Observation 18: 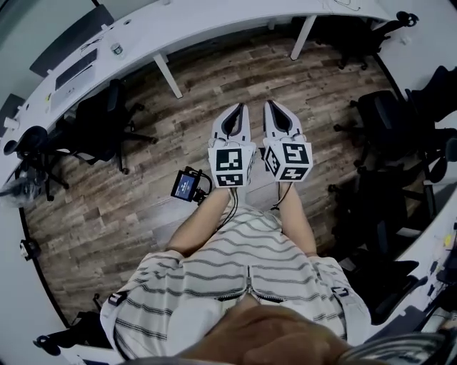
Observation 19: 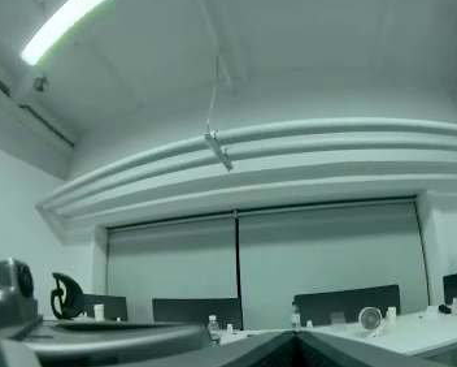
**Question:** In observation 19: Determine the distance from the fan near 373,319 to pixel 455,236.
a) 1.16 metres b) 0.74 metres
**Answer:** a)

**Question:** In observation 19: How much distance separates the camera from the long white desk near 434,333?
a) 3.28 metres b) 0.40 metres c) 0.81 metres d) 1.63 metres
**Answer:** b)

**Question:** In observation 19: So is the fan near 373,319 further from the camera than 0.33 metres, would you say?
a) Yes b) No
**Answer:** a)

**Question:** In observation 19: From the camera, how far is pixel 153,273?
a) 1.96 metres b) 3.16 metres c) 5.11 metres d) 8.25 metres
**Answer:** a)

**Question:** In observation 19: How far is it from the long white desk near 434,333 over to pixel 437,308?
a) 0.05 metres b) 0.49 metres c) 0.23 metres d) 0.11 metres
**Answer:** b)

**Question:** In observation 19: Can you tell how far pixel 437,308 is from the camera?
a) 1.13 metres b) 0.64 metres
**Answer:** b)

